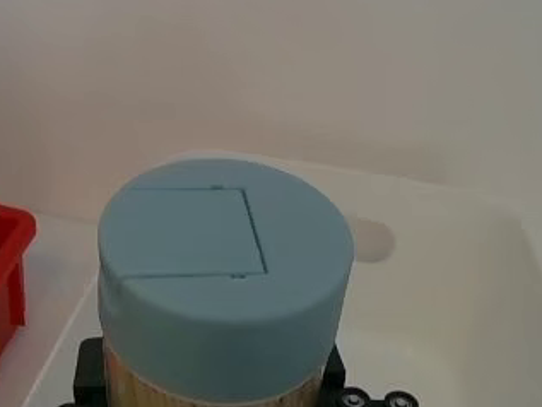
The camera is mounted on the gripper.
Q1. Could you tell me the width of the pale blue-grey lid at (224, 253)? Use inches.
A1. 1.6 in

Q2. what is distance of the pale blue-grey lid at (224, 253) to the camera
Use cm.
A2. 11.4 cm

